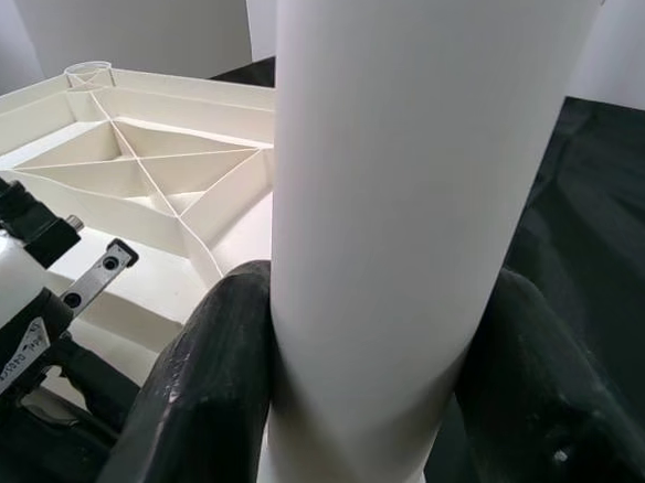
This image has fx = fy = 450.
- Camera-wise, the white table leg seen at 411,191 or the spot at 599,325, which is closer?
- The white table leg seen at 411,191.
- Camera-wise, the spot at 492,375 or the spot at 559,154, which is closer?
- The spot at 492,375.
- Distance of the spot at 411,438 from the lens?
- Approx. 7.5 cm.
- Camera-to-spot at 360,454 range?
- Approx. 7.4 cm.
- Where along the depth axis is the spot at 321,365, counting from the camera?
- Approx. 6.6 cm.
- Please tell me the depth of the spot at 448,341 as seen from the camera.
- Approx. 6.5 cm.
